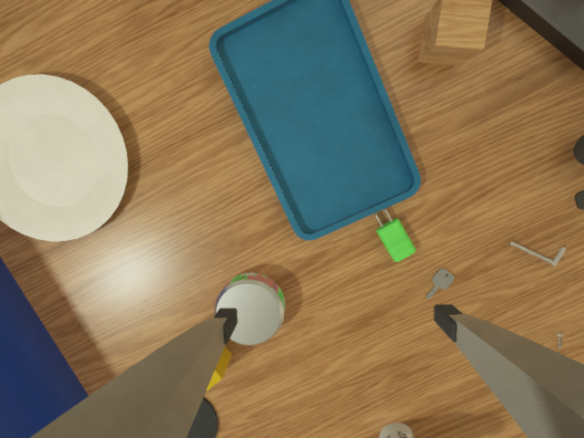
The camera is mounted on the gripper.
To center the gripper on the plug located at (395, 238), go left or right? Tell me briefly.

Confirmed: right.

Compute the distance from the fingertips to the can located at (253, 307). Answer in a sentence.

It measures 25cm.

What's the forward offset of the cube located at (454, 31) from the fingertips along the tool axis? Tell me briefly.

Roughly 21cm ahead of the tips.

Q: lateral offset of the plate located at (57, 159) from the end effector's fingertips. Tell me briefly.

Close to 32cm to the left.

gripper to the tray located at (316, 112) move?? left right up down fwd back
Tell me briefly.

0cm to the left, 14cm up and 25cm forward from the fingertips.

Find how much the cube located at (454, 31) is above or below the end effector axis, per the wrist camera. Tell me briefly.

Target offset 21cm up.

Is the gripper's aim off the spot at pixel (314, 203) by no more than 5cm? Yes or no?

yes

